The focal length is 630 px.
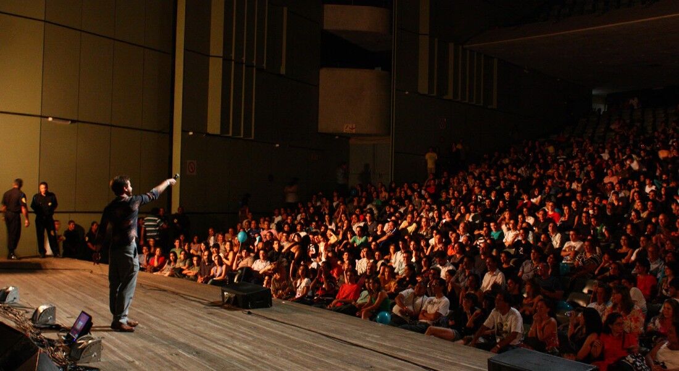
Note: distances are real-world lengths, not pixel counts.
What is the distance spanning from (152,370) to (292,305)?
102 inches

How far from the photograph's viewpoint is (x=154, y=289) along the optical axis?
23.5 ft

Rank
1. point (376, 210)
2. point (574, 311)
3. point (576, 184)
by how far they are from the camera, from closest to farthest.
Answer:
1. point (574, 311)
2. point (576, 184)
3. point (376, 210)

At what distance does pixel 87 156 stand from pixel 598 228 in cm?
886

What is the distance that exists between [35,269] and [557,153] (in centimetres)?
1087

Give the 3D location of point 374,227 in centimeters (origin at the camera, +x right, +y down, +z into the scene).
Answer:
(60, 72, 1073)

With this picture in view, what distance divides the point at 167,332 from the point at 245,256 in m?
5.17

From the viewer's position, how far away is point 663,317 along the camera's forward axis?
511 centimetres

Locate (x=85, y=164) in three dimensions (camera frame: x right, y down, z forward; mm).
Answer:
(-4719, -384, 11617)

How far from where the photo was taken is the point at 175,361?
4133mm

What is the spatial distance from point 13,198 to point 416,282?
21.4ft

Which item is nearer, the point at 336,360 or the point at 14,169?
the point at 336,360

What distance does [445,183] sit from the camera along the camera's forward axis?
1338 centimetres

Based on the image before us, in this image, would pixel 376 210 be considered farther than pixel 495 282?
Yes

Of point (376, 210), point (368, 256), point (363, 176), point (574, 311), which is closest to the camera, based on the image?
point (574, 311)

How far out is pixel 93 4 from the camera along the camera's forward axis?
1157cm

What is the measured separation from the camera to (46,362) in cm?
292

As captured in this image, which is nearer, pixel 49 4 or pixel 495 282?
pixel 495 282

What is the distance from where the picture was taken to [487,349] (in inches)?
217

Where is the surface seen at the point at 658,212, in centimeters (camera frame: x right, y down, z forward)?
(418, 35, 820)

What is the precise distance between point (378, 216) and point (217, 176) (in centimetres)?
377

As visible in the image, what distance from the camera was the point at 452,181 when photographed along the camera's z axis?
42.7ft

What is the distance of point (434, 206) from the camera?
1073 cm
